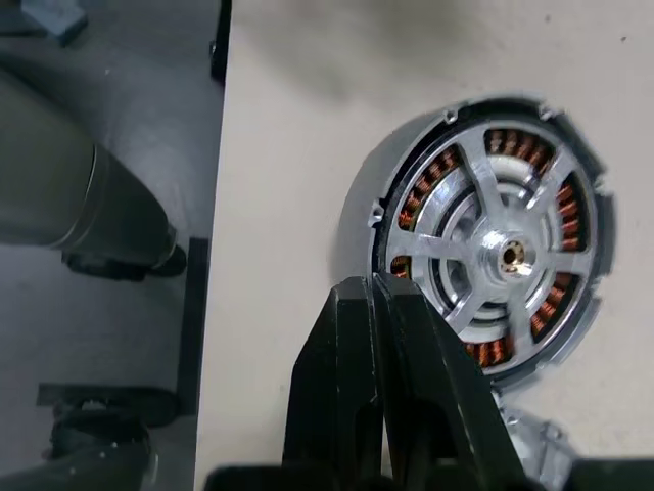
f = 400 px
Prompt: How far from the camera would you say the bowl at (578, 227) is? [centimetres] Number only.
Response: Not in view.

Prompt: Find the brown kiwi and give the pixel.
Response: Not found.

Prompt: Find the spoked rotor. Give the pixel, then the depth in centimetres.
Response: (498, 251), 12.4 centimetres

